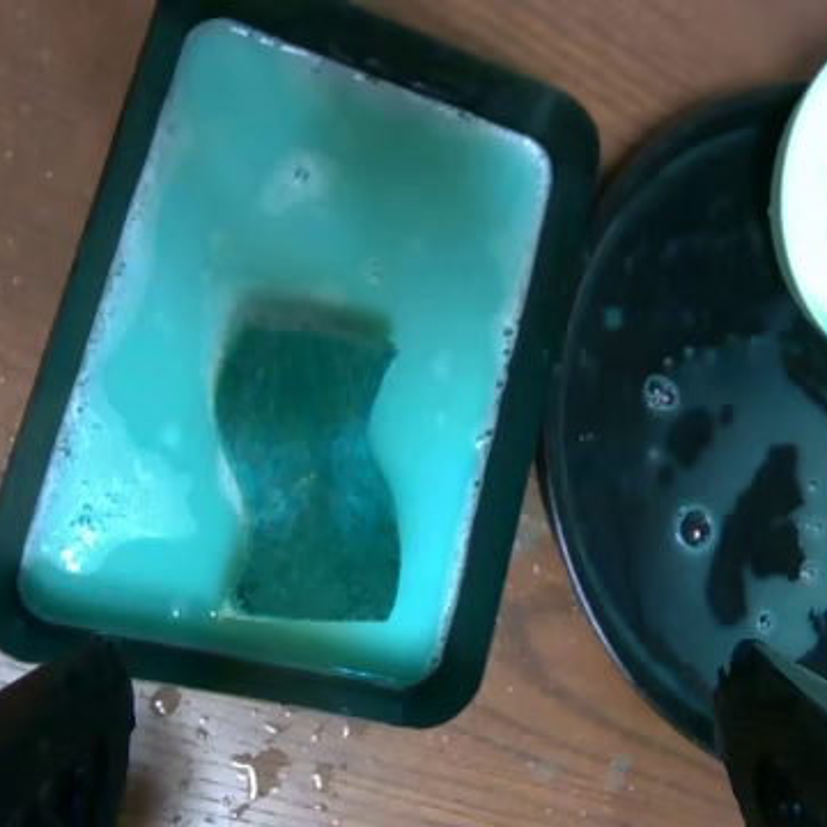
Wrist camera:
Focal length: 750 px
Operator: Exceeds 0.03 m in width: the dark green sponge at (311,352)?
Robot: Yep
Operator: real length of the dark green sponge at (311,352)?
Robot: 0.129 m
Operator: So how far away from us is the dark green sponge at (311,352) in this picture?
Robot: 0.302 m
